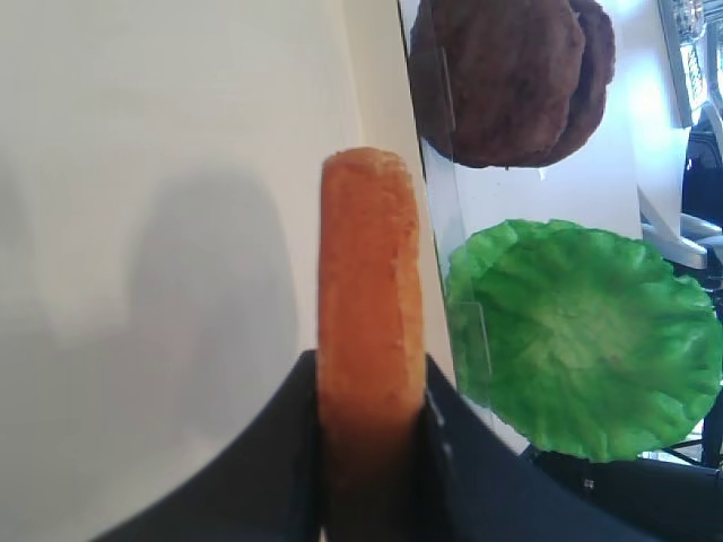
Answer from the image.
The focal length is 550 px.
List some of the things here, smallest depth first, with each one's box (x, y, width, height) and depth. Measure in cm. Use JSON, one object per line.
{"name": "brown toy meat patty", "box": [410, 0, 205, 167], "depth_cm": 24.9}
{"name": "green toy lettuce", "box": [446, 220, 277, 242], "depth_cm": 27.5}

